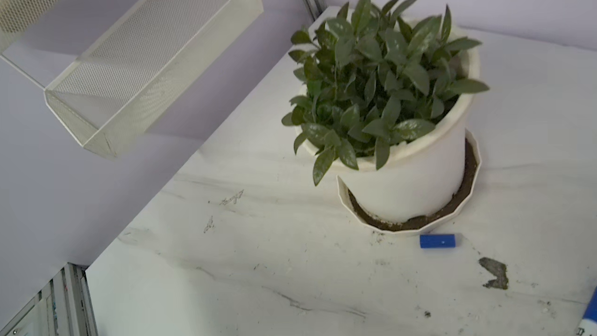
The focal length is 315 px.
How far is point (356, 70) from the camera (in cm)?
25.4
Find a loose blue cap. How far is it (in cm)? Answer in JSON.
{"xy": [437, 241], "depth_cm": 32.5}
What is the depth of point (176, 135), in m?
0.642
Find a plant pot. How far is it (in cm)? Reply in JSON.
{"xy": [407, 182], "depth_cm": 28.5}
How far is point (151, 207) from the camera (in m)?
0.605
